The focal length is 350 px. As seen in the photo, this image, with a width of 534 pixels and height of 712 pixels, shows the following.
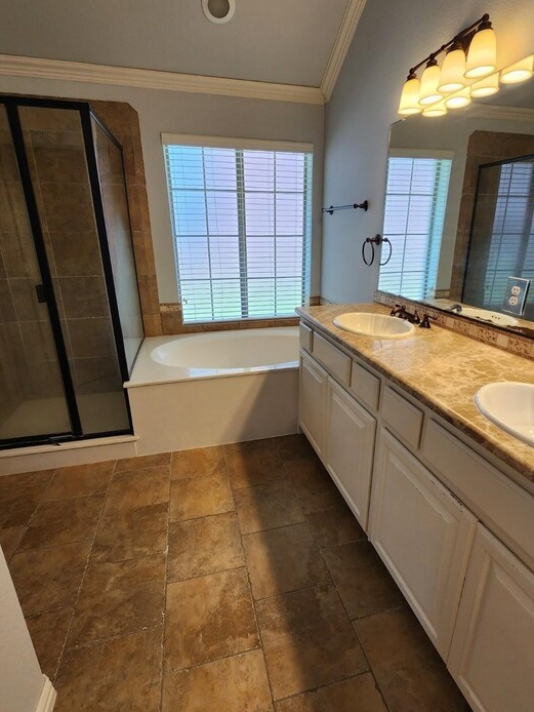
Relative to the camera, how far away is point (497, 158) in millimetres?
1336

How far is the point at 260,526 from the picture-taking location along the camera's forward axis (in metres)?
1.74

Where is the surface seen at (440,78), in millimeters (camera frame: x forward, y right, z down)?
(1466, 737, -1177)

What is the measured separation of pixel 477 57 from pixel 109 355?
8.48 feet

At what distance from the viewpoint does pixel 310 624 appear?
1314 millimetres

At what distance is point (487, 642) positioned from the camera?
0.87 metres

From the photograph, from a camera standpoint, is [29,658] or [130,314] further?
[130,314]

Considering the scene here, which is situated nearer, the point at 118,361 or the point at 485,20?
the point at 485,20

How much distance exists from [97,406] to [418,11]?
291 cm

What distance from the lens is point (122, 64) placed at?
2.39 meters

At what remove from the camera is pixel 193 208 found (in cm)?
286

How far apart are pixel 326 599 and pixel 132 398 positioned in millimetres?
1497

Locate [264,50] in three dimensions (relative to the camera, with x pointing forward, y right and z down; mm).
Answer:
(2381, -10, -2073)

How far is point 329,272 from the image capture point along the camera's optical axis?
303cm

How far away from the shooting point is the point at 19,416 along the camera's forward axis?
100 inches

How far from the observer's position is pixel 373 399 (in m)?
1.34

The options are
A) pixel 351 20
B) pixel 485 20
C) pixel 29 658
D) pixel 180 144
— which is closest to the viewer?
pixel 29 658

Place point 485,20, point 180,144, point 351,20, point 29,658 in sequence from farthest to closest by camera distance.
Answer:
point 180,144 > point 351,20 > point 485,20 > point 29,658

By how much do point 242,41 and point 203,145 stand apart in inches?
27.1

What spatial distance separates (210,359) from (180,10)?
229 centimetres

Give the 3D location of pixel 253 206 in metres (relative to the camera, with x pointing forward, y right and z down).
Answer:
(2.96, -0.11, -1.25)

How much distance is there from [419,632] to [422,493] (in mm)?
613

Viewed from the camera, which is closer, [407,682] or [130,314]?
[407,682]
